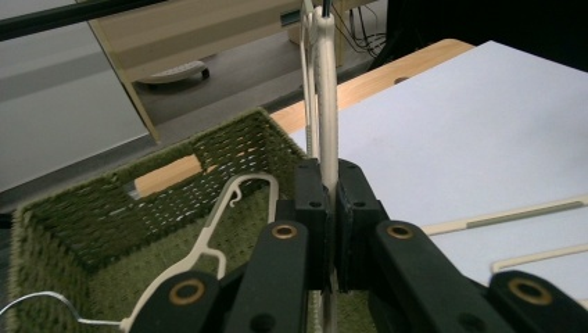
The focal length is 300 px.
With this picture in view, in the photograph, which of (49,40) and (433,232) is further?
(49,40)

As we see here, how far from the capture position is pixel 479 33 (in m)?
1.25

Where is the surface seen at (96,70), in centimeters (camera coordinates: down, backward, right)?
(-37.0, -115.2, -76.0)

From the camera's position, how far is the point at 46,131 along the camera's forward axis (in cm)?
116.9

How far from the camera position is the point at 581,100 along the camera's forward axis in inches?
19.91

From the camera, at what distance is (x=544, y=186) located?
1.272 feet

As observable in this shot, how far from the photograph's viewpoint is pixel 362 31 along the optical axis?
195.7 cm

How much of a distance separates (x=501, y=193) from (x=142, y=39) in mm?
1343

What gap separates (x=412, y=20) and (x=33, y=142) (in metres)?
1.74

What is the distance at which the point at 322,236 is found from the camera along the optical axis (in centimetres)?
8.0

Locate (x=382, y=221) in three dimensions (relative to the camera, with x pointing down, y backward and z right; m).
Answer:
(0.015, -0.078, 0.023)

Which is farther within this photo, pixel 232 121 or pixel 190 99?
pixel 190 99

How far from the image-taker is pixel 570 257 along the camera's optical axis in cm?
32.0

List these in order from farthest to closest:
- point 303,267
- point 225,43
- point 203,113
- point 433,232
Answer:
point 203,113
point 225,43
point 433,232
point 303,267

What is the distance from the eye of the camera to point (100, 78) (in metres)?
1.18

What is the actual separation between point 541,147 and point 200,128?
1372 mm

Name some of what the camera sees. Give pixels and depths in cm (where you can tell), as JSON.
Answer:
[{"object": "green woven basket", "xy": [76, 208], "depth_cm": 30.0}, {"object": "cream hanger", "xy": [326, 83]}]

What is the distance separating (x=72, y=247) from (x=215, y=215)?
158 mm
